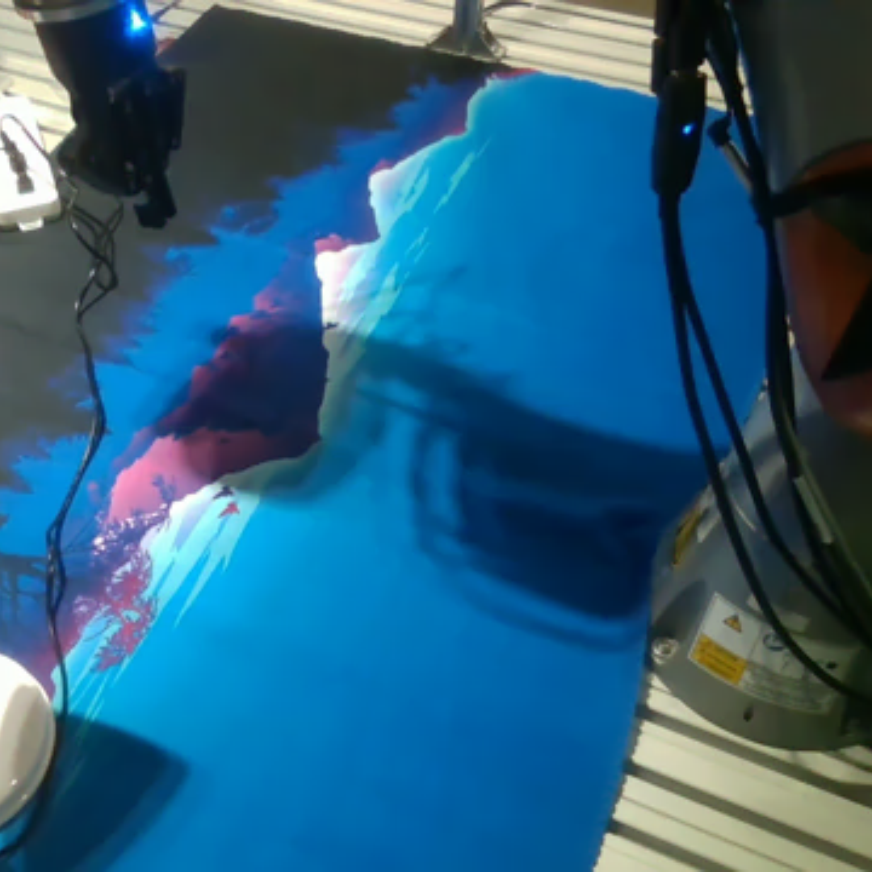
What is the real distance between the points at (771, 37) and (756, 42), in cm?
1.1
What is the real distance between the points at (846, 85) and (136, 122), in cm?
46.0
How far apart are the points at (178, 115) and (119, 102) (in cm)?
6.8
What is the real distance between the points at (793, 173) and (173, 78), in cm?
46.0
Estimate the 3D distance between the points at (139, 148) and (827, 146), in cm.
45.7
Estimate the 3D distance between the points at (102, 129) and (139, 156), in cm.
3.7
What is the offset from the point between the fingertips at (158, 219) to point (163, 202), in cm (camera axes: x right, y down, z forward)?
0.4, -1.2, -0.5
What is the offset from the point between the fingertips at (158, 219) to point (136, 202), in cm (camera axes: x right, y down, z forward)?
-1.2, -0.6, -3.2
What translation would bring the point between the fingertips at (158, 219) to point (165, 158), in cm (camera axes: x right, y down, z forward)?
0.9, -3.9, -2.9
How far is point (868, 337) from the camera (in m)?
0.497
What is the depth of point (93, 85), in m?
0.730
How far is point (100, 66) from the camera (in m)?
0.721
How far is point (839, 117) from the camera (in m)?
0.478
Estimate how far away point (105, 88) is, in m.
0.744
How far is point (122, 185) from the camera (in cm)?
77.9
